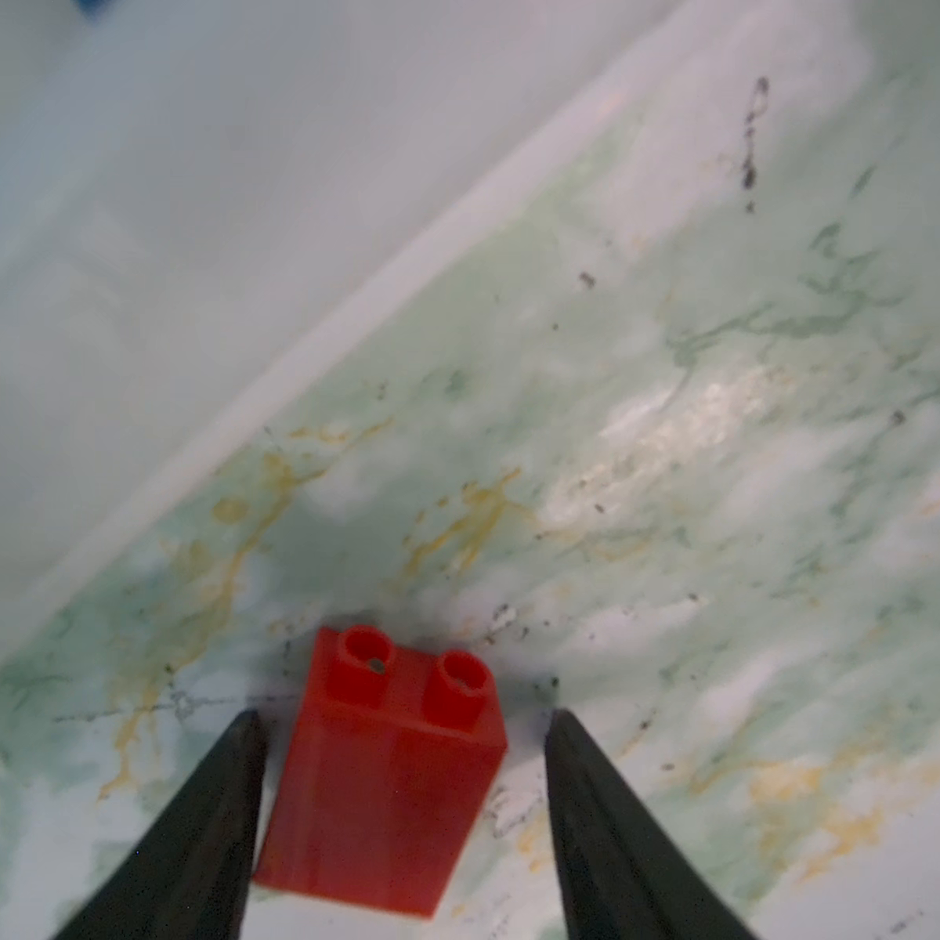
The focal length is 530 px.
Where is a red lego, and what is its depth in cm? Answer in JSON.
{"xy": [399, 735], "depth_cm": 8.0}
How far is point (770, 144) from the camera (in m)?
0.07
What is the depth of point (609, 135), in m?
0.07
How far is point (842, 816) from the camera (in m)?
0.11
